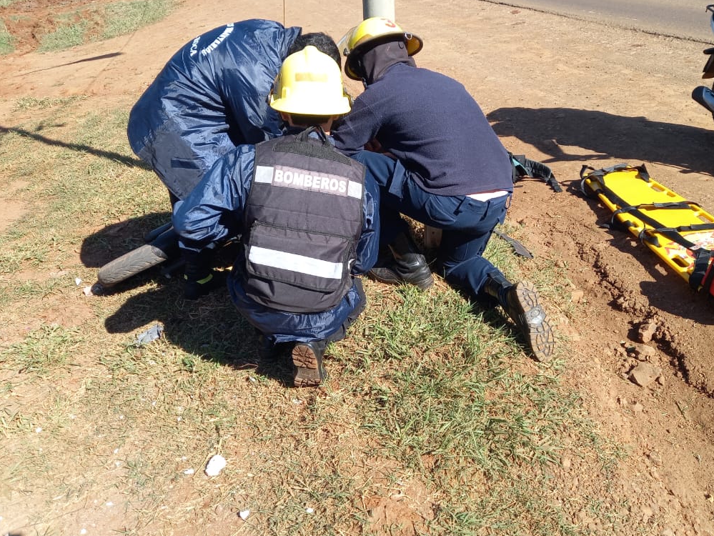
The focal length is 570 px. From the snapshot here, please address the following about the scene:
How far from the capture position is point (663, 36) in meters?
8.04

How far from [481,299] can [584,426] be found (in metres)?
0.94

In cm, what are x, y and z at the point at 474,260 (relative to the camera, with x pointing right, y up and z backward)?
(69, 5, -330)

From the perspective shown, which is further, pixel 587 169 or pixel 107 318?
pixel 587 169

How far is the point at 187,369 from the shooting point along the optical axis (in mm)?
3054

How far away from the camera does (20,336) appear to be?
11.1 feet

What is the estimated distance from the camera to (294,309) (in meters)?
2.52

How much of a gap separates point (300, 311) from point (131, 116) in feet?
6.49

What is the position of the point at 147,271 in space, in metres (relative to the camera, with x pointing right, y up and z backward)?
(-1.35, -0.02, -3.75)

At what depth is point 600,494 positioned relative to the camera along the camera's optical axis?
230 centimetres

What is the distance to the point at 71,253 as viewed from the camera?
4.17 m

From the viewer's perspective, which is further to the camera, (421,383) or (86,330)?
(86,330)

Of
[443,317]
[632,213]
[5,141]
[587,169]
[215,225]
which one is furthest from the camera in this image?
[5,141]

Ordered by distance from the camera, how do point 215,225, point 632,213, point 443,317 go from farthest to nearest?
point 632,213
point 443,317
point 215,225

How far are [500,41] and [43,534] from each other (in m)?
8.69

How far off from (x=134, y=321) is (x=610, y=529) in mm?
2694

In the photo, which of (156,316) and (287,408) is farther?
(156,316)

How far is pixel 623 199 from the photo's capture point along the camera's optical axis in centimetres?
394

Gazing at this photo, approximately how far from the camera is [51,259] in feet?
13.5

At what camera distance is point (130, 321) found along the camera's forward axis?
3445 millimetres

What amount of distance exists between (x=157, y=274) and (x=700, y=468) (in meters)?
3.23

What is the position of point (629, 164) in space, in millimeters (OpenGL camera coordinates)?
(2251, 860, -4544)

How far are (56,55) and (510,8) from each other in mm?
9563
